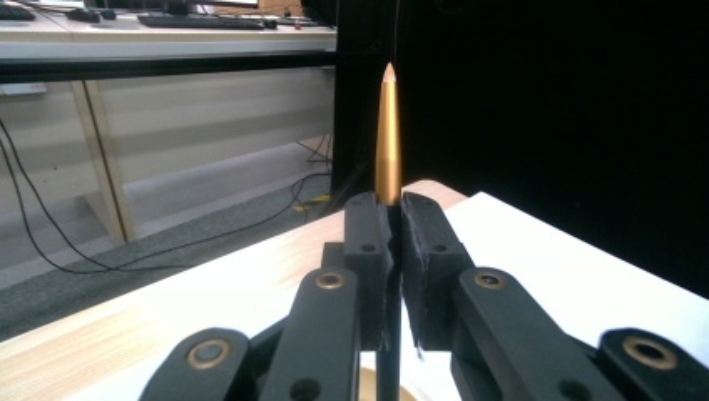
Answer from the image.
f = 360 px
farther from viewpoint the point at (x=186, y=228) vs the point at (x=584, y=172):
The point at (x=186, y=228).
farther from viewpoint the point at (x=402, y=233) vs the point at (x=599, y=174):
The point at (x=599, y=174).
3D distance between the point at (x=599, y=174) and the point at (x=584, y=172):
3.5 centimeters.
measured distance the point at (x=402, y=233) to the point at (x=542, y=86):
106.4 centimeters.
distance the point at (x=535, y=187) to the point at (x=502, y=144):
16.4 centimeters.
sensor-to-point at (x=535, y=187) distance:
106.6 centimeters.
